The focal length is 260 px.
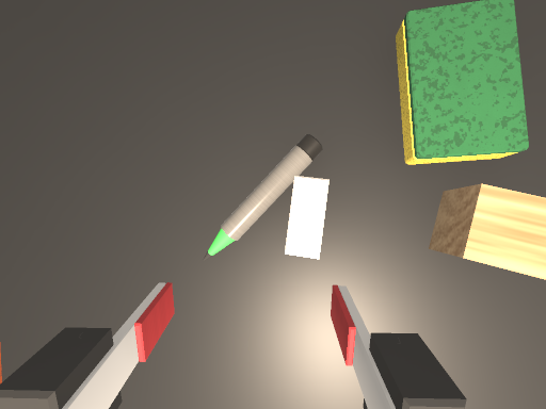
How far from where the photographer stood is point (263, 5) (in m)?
0.226

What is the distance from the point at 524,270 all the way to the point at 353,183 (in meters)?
0.112

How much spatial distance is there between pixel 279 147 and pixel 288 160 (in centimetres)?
2.4

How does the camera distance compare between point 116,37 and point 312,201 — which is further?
point 116,37

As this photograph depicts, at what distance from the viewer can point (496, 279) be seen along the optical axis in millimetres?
191

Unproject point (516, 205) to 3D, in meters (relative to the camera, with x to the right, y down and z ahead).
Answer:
(0.140, 0.000, 0.151)

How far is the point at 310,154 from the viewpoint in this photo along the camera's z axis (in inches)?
7.81

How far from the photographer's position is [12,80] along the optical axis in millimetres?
258

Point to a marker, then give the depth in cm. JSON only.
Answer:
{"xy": [266, 193], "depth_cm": 20.0}

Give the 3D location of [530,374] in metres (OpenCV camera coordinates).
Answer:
(0.182, 0.120, 0.186)

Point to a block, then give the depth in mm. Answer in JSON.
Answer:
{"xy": [306, 216], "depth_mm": 184}

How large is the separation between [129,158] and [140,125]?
0.031 m

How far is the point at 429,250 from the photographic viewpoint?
199mm

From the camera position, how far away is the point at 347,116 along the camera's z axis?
8.34 inches

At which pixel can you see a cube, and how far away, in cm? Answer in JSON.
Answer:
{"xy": [493, 228], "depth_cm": 15.3}

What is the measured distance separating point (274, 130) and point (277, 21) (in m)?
0.094

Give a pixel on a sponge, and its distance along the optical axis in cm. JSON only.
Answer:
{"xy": [461, 83], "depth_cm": 17.7}

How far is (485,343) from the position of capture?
0.190 metres

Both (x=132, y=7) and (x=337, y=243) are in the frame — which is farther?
(x=132, y=7)

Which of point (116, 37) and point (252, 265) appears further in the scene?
point (116, 37)

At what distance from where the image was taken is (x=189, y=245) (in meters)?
0.225
